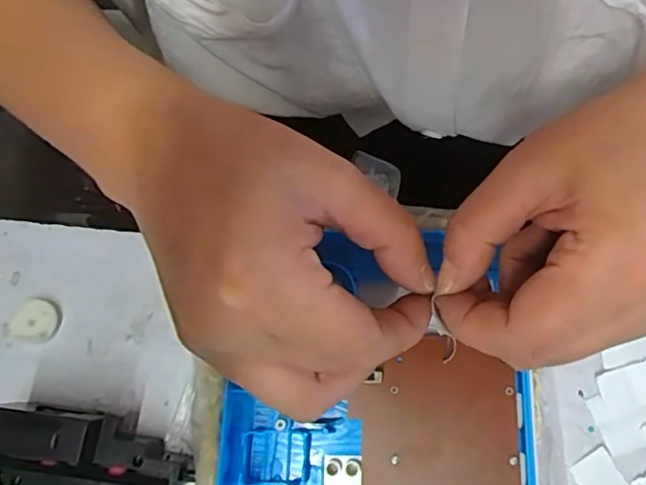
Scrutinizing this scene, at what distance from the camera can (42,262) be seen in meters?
0.326

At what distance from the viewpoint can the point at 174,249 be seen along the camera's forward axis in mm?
184

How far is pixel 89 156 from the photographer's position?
0.718ft

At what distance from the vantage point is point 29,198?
986mm

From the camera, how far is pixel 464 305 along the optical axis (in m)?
0.194

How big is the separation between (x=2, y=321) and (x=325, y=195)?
224 millimetres

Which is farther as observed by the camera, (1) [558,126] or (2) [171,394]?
(2) [171,394]

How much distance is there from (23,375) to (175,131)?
19.0 centimetres

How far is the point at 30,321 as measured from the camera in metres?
0.309

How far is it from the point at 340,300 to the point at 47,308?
0.678ft

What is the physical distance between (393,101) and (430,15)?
0.145ft

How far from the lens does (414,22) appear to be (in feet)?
0.748

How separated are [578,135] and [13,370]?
29.8 cm

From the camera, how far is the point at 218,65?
33.9 cm

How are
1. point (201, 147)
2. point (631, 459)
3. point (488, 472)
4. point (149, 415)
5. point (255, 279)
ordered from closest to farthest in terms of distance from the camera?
point (255, 279)
point (201, 147)
point (488, 472)
point (631, 459)
point (149, 415)

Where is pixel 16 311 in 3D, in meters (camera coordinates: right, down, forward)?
(-0.162, 0.036, 0.318)

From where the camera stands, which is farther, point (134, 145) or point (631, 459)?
point (631, 459)

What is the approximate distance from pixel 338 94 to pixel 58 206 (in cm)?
86.5

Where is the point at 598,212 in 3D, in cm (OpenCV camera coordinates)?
(8.6, -0.9, 16.5)

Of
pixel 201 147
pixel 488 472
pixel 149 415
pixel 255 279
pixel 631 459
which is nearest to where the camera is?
pixel 255 279

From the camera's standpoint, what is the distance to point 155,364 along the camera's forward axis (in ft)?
0.992

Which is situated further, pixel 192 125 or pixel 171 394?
pixel 171 394

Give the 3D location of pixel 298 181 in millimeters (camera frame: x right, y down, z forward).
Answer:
(-7, -20, 182)
